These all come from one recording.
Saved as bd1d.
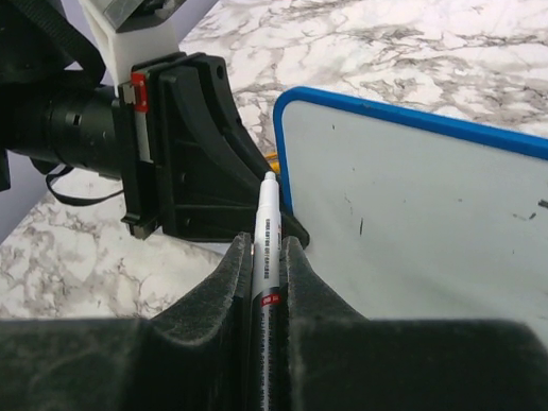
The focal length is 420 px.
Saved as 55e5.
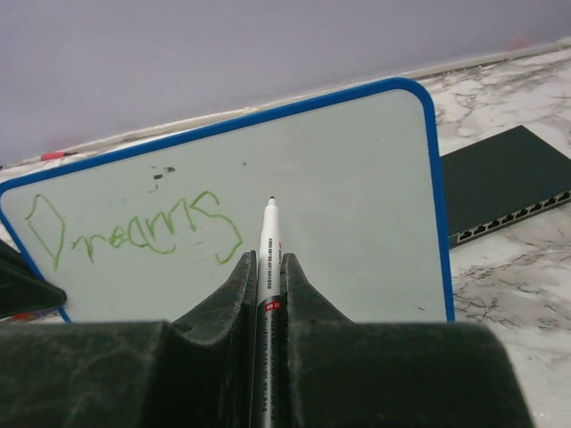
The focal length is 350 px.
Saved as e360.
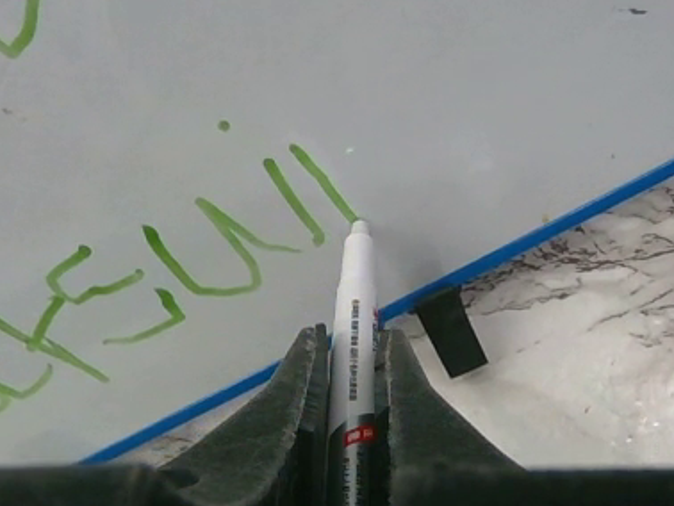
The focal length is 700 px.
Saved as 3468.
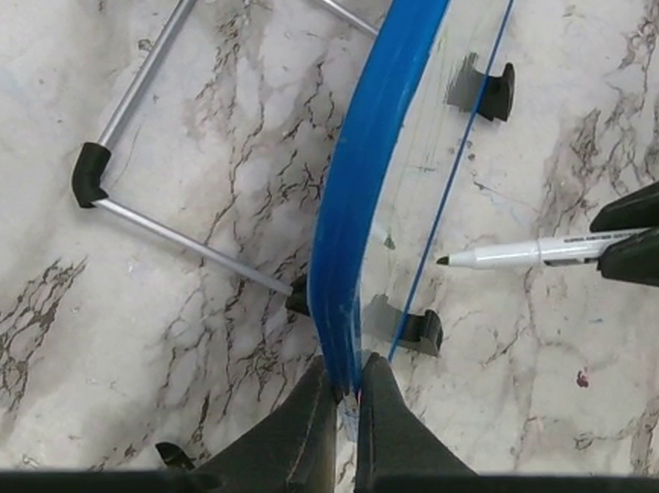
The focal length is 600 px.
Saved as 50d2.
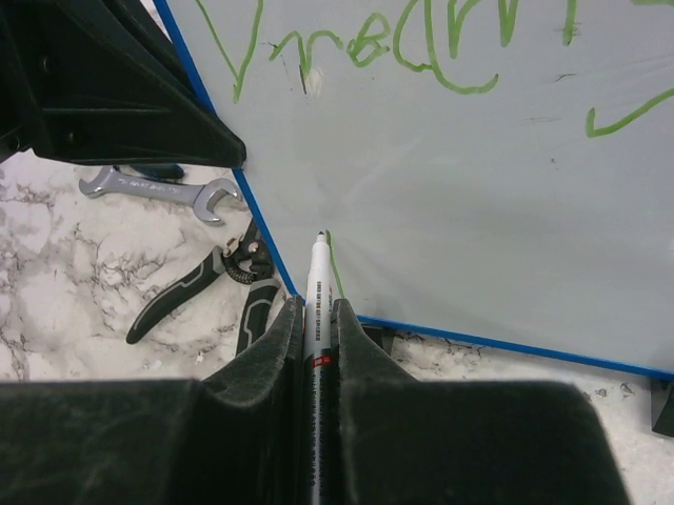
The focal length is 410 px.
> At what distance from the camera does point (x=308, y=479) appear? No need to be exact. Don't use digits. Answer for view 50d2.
Nine centimetres
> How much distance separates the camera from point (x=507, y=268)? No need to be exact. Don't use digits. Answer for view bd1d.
Seventeen centimetres
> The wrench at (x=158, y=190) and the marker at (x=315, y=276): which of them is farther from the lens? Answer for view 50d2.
The wrench
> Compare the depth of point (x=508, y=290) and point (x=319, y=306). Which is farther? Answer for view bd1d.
Point (x=508, y=290)
